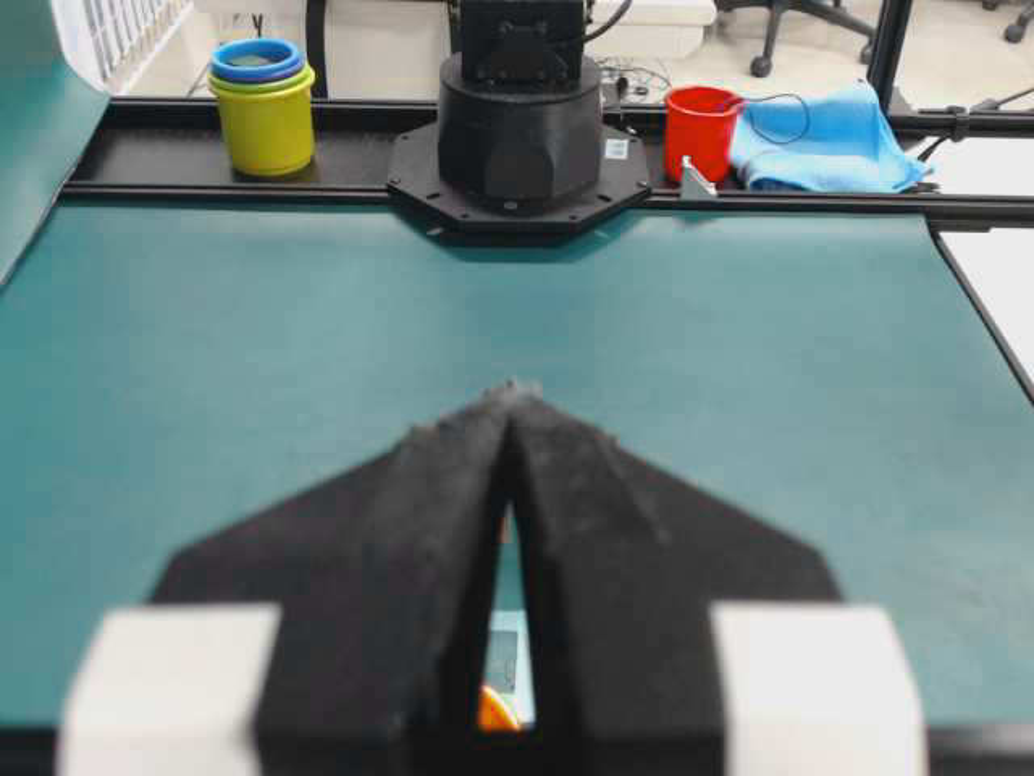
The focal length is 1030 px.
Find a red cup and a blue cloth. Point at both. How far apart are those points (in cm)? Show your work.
Red cup: at (700, 128), depth ≈ 88.7 cm
Blue cloth: at (824, 138), depth ≈ 95.9 cm
Offset in the image plane ≈ 13.1 cm
Depth offset = 95.9 − 88.7 = 7.2 cm
Straight-line distance = √(offset in the image plane² + depth offset²) = √(13.1² + 7.2²) = 14.9 cm
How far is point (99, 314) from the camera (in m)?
0.704
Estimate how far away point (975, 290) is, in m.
0.765
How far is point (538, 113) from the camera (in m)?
0.764
